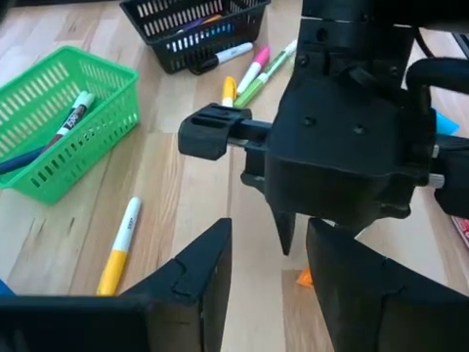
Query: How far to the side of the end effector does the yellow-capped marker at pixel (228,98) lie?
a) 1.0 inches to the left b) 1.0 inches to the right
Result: a)
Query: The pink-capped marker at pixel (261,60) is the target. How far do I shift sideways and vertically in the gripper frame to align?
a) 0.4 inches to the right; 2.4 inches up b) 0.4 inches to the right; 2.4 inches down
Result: a)
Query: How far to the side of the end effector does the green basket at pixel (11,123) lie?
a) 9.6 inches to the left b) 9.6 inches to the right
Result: a)
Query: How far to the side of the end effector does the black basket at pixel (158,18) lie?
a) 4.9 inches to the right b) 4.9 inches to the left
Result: b)
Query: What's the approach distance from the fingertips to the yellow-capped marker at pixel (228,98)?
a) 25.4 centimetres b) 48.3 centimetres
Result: a)
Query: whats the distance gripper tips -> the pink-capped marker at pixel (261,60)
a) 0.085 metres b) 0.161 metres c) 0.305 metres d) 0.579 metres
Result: c)
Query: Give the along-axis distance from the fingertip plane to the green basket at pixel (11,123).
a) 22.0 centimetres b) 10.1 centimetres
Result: a)
